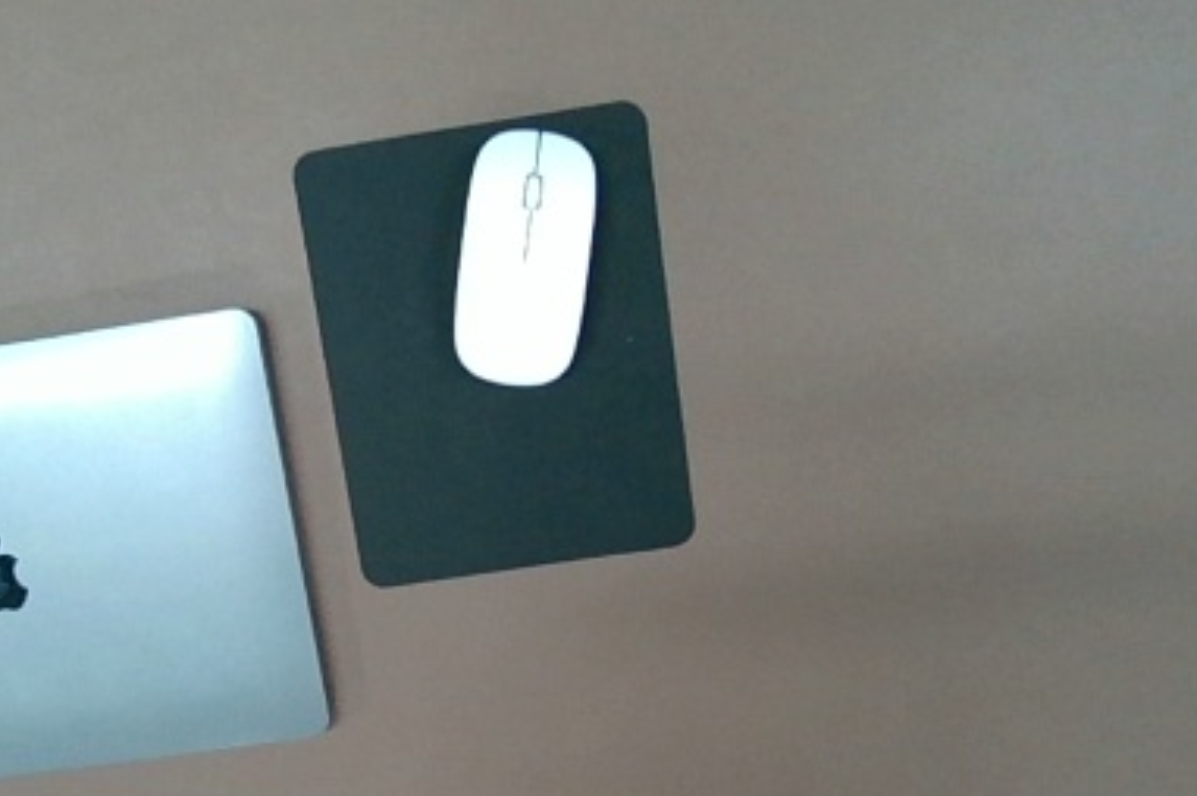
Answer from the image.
true width of the white mouse (metres)	0.057
distance camera to the white mouse (metres)	0.543
the white mouse actual length (metres)	0.113
